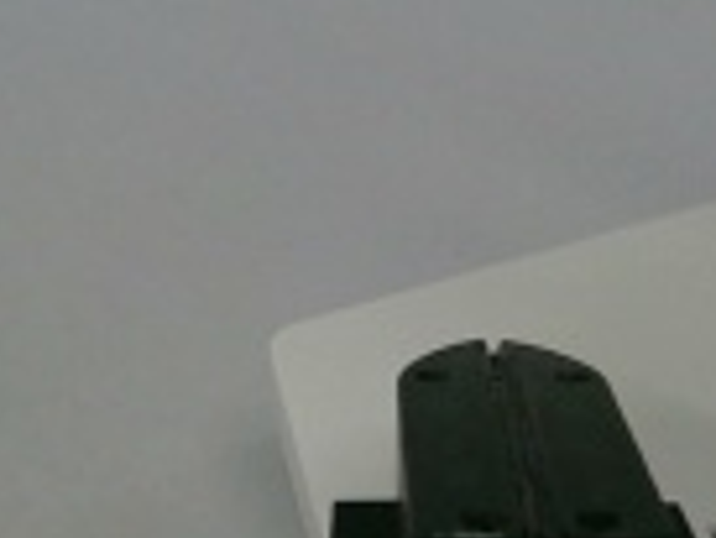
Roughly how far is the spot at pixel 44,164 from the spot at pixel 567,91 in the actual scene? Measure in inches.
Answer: Approximately 3.4in.
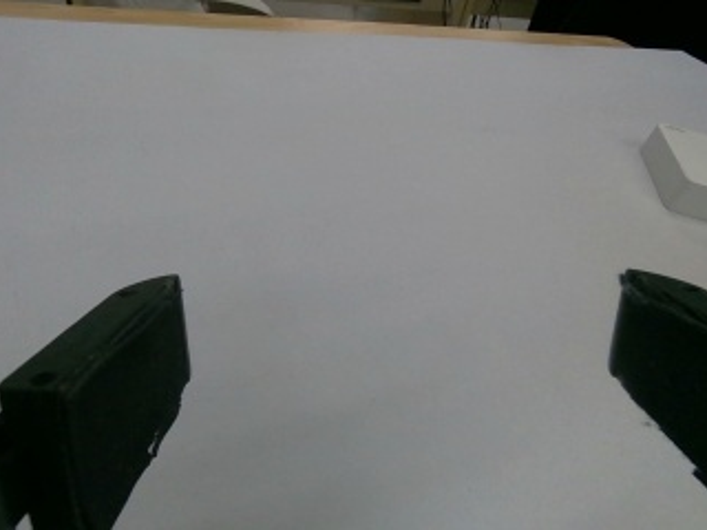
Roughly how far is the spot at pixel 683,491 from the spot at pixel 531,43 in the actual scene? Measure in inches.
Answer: Approximately 21.4in.
